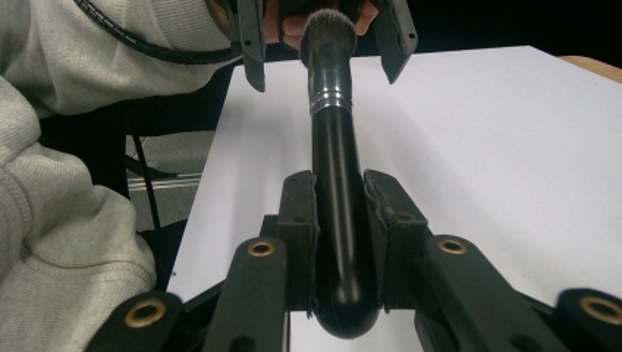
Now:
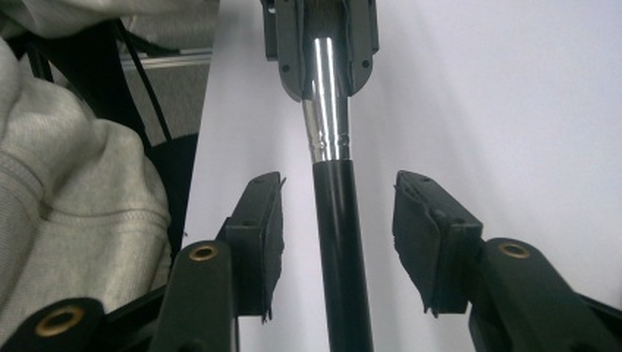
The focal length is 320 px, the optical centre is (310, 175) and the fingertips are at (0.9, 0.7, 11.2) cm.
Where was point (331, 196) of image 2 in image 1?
[331, 171]
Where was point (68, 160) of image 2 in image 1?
[63, 202]
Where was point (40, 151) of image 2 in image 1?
[40, 181]
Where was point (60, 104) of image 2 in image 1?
[69, 159]
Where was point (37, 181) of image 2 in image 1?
[29, 208]
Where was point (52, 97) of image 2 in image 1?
[61, 153]
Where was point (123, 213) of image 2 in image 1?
[108, 264]
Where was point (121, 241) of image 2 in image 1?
[100, 289]
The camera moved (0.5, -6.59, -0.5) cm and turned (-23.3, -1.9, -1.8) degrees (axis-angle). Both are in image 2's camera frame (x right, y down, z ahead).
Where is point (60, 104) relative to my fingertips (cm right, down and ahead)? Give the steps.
Match in image 1: (69, 159)
Lens distortion: small
With the camera's turn undone = (69, 159) rotated by (23.3, 1.9, 1.8) degrees = (62, 12)
Shift in y = 12 - 104 = -92 px
Pixels from centre = 12 - 175 = -163 px
Depth = (focal length * move down - pixels from centre * move ahead) / shift = (320 * (-6.59) - (-163) * (-0.5)) / (-92) = (-2108.8 - 81.5) / (-92) = -2190.3 / (-92) = 23.8 cm
Right of the camera ≈ -18.8 cm
Down from the camera ≈ -5.3 cm
From the fingertips = (right, down, depth) - fingertips = (-18.8, -5.3, 23.8) - (0.9, 0.7, 11.2) = (-19.7, -6.0, 12.6) cm
Between the fingers? no
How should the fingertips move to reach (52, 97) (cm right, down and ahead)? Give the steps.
Match in image 1: (61, 153)
Lens distortion: small
With the camera's turn undone = (61, 153) rotated by (23.3, 1.9, 1.8) degrees = (51, 4)
Shift in y = 4 - 97 = -93 px
Pixels from centre = 4 - 175 = -171 px
Depth = (focal length * move down - pixels from centre * move ahead) / shift = (320 * (-6.59) - (-171) * (-0.5)) / (-93) = (-2108.8 - 85.5) / (-93) = -2194.3 / (-93) = 23.6 cm
Right of the camera ≈ -19.3 cm
Down from the camera ≈ -5.9 cm
From the fingertips = (right, down, depth) - fingertips = (-19.3, -5.9, 23.6) - (0.9, 0.7, 11.2) = (-20.2, -6.6, 12.4) cm
Between the fingers? no
